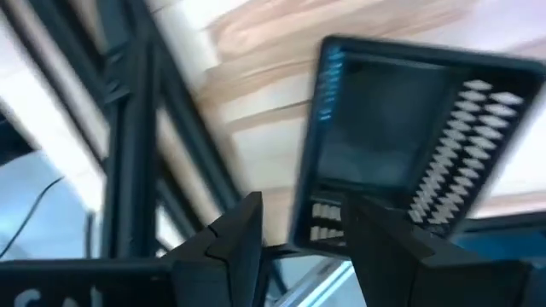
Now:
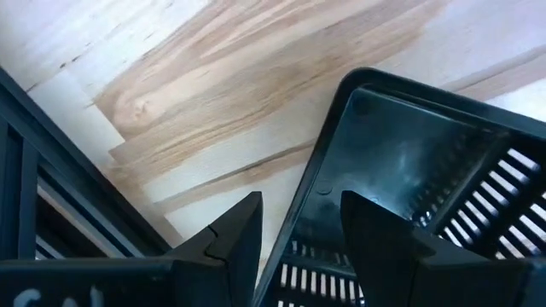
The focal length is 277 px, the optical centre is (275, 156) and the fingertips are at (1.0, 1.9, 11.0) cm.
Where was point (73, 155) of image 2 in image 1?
[179, 71]
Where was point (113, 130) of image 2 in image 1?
[215, 53]
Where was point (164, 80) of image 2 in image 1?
[267, 18]
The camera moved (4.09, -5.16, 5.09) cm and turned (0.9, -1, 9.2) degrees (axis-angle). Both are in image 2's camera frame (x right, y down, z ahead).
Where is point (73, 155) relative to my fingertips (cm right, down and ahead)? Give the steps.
Match in image 1: (179, 71)
Lens distortion: small
With the camera's turn undone = (179, 71) rotated by (-0.9, 1, -9.2) degrees = (173, 92)
Disparity in x = 173 - 73 = 100 px
Pixels from centre = 173 - 275 = -102 px
Depth = (focal length × move right - pixels from centre × move ahead) / disparity = (277 × 4.09 - (-102) × 5.09) / 100 = (1132.93 - (-519.18)) / 100 = 1652.11 / 100 = 16.5 cm
Right of the camera ≈ -12.2 cm
Down from the camera ≈ 0.0 cm
From the fingertips = (right, down, depth) - fingertips = (-12.2, 0.0, 16.5) - (1.0, 1.9, 11.0) = (-13.2, -1.9, 5.5) cm
Is that point where the fingertips would close? no
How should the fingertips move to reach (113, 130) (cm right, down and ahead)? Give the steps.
Match in image 1: (215, 53)
Lens distortion: small
With the camera's turn undone = (215, 53) rotated by (-0.9, 1, -9.2) degrees = (205, 69)
Disparity in x = 205 - 113 = 92 px
Pixels from centre = 205 - 275 = -70 px
Depth = (focal length × move right - pixels from centre × move ahead) / disparity = (277 × 4.09 - (-70) × 5.09) / 92 = (1132.93 - (-356.3)) / 92 = 1489.23 / 92 = 16.2 cm
Right of the camera = (x - centre x) × depth / focal length = (113 - 275) × 16.2 / 277 = -9.5 cm
Down from the camera = (y - centre y) × depth / focal length = (130 - 156) × 16.2 / 277 = -1.5 cm
From the fingertips = (right, down, depth) - fingertips = (-9.5, -1.5, 16.2) - (1.0, 1.9, 11.0) = (-10.5, -3.4, 5.2) cm
Is that point where the fingertips would close? no
